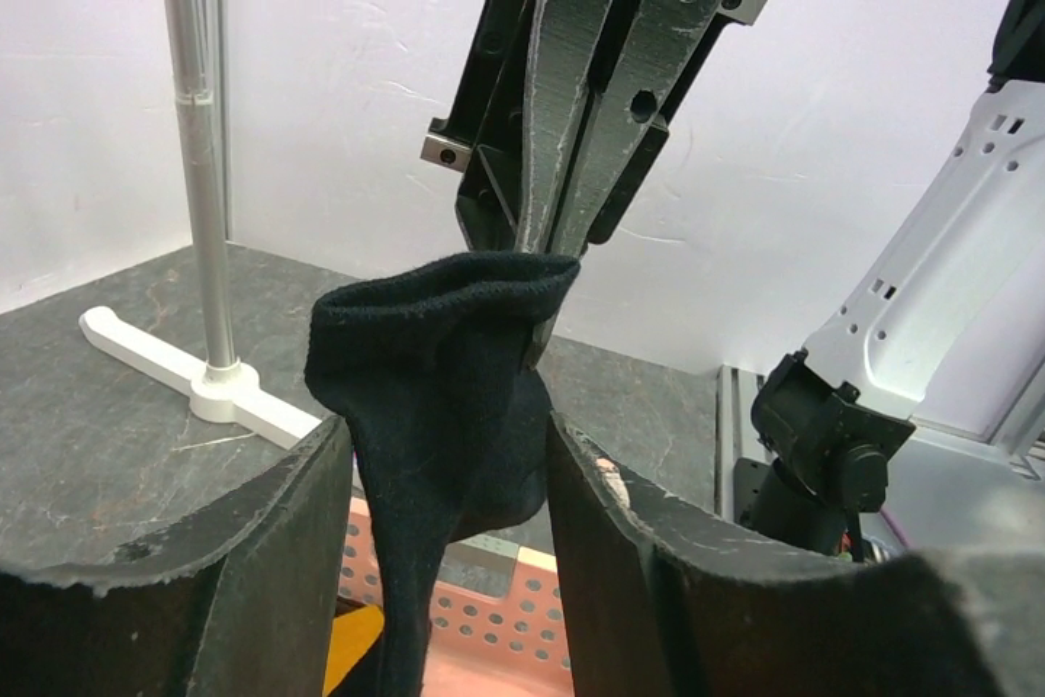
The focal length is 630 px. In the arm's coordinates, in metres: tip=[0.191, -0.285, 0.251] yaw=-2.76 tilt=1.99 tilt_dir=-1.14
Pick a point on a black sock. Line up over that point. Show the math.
Black sock: at (418, 334)
Going straight down, the gripper lands at: (448, 428)
Offset right in the picture ≈ -0.009 m
Offset up in the picture ≈ -0.001 m
Picture right, in the arm's axes = (cos(yaw), sin(yaw)) = (cos(-2.76), sin(-2.76)) = (-0.928, -0.372)
Picture up, in the arm's axes = (-sin(yaw), cos(yaw)) = (0.372, -0.928)
Move = offset right * picture right + offset up * picture up = -0.009 * (-0.928, -0.372) + (-0.001) * (0.372, -0.928) = (0.008, 0.004) m
New position = tip + move = (0.191, -0.285) + (0.008, 0.004) = (0.199, -0.281) m
Length of the move = sqrt(0.008^2 + 0.004^2) = 0.009 m
Lined up before moving (within 0.02 m)? 0.009 < 0.02, so yes
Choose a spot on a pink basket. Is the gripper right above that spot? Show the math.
Pink basket: at (500, 635)
Going straight down, the gripper lands at: (448, 428)
Offset right in the picture ≈ 0.050 m
Offset up in the picture ≈ 0.118 m, after correcting for the viewing angle (in raw pixels, the point is below the landing spot)
Picture right, in the arm's axes = (cos(yaw), sin(yaw)) = (cos(-2.76), sin(-2.76)) = (-0.928, -0.372)
Picture up, in the arm's axes = (-sin(yaw), cos(yaw)) = (0.372, -0.928)
Move = offset right * picture right + offset up * picture up = 0.050 * (-0.928, -0.372) + 0.118 * (0.372, -0.928) = (-0.003, -0.128) m
New position = tip + move = (0.191, -0.285) + (-0.003, -0.128) = (0.188, -0.413) m
Length of the move = sqrt((-0.003)^2 + (-0.128)^2) = 0.128 m
Lined up (within 0.02 m)? 0.128 >= 0.02, so no
